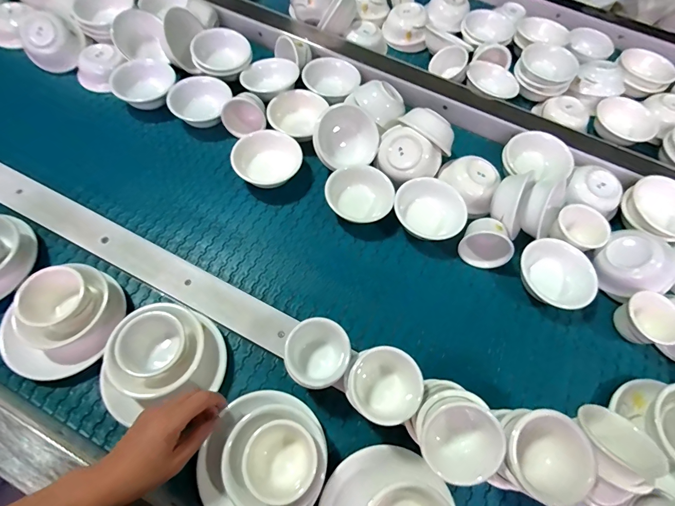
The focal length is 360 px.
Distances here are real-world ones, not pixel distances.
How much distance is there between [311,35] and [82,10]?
0.454 metres

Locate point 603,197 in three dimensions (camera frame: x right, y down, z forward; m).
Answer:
(0.447, -0.093, 0.598)

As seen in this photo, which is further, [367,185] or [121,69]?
[121,69]

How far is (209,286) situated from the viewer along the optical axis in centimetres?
52.5

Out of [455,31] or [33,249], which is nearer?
[33,249]

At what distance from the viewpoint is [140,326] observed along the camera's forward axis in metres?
0.441

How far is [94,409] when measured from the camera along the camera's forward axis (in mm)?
449

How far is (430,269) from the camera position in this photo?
567 mm

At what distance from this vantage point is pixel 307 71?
2.290 ft

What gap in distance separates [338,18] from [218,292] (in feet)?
2.035

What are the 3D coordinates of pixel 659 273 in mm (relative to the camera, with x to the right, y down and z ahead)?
(470, 30, 518)

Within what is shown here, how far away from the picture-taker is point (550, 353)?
533 mm

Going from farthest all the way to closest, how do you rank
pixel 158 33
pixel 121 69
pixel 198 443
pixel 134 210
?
pixel 158 33, pixel 121 69, pixel 134 210, pixel 198 443

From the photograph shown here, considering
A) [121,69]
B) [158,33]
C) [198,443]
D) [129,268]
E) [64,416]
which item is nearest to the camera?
[198,443]

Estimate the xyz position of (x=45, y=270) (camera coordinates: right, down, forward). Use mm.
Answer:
(-374, 23, 455)

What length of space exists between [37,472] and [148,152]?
0.501 meters

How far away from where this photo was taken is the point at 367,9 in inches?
31.91

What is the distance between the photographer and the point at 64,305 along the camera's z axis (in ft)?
1.553

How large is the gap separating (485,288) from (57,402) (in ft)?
2.010

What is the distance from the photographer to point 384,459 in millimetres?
431

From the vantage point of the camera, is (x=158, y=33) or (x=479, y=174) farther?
(x=158, y=33)

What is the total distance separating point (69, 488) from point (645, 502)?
0.561 metres

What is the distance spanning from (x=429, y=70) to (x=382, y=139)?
251mm
